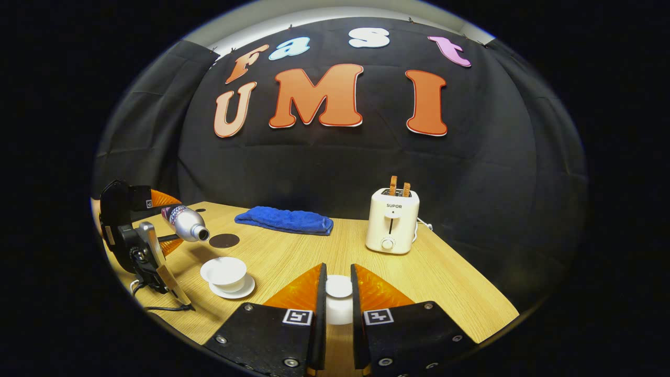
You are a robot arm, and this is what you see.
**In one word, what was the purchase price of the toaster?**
Unknown

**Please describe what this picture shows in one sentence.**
A fisheye view shows robotic gripper fingers at a wooden table holding a toaster, a white cup on a saucer, a folded blue cloth and a bottle held by another gripper, with colourful letters on a black backdrop.

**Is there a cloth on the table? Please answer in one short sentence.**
Yes, there is a cloth on the table.

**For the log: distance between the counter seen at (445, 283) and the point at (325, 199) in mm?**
about 542 millimetres

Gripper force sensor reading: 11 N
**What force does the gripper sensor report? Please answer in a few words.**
11 N

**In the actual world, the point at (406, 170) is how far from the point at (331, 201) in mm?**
about 322 millimetres

